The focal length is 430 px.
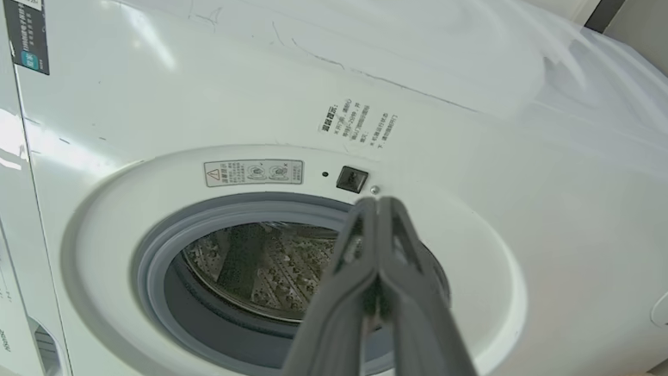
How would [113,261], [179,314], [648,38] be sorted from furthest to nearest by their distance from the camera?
1. [648,38]
2. [179,314]
3. [113,261]

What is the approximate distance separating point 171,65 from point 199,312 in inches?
14.91

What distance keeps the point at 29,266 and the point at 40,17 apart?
0.280m

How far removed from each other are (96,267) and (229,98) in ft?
0.914

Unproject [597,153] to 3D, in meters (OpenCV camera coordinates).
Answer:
(0.199, -0.027, 0.301)

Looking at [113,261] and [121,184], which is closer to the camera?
[121,184]

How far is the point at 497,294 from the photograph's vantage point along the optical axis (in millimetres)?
442

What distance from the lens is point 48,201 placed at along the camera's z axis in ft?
1.232

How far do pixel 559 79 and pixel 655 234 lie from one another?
0.175 meters

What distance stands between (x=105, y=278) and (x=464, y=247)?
375mm

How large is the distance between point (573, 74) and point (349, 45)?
0.300 meters

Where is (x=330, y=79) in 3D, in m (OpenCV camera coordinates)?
(-0.002, -0.071, 0.277)

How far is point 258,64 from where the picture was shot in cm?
27.4

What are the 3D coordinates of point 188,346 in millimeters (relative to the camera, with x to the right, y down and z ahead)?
(-181, 198, 545)

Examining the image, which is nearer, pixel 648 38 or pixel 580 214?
pixel 580 214

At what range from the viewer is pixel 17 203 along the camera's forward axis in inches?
15.05

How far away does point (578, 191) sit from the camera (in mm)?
321

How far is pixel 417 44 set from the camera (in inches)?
13.52

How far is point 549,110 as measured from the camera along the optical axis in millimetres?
333

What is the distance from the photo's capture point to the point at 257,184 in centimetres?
36.7

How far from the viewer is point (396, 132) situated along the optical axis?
298 mm

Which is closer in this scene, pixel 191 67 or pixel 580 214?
pixel 191 67

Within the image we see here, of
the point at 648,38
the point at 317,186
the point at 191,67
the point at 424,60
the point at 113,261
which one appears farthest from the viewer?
the point at 648,38
